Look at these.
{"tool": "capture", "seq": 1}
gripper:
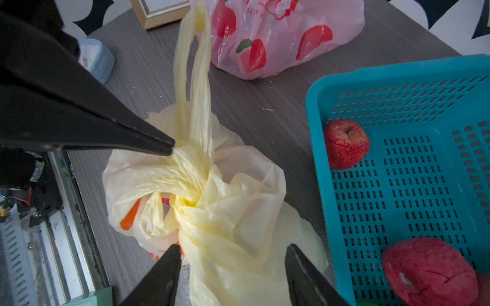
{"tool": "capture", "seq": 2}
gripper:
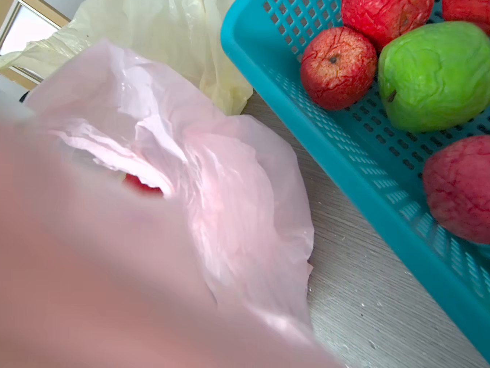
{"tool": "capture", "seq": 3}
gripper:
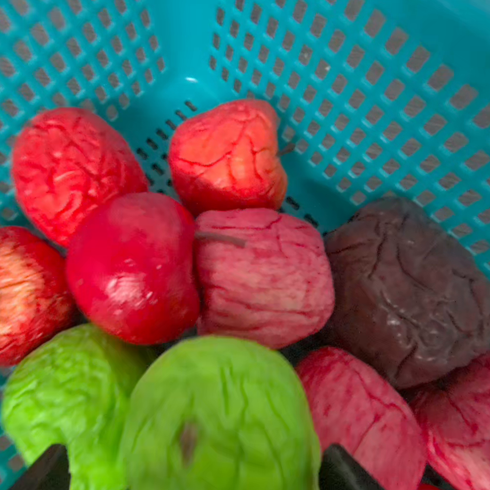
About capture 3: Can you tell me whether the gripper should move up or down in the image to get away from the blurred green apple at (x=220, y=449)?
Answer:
down
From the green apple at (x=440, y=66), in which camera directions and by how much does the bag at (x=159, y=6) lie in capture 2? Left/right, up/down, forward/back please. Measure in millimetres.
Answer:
left by 224 mm, then up by 112 mm, then forward by 140 mm
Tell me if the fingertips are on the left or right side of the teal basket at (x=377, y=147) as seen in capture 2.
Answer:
left
